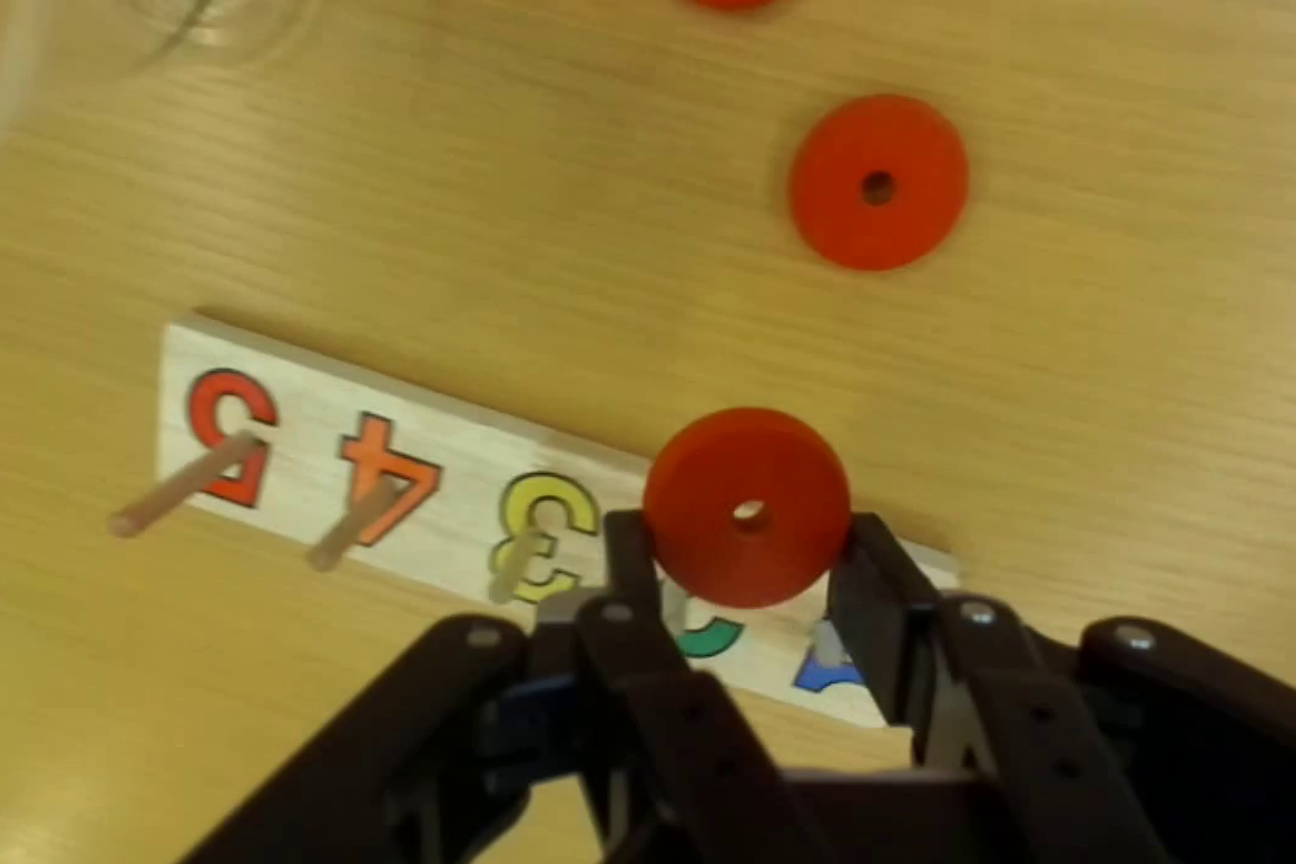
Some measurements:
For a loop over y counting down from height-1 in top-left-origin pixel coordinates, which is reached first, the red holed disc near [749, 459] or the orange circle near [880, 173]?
The red holed disc.
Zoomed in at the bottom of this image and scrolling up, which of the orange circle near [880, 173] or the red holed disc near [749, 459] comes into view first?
The red holed disc.
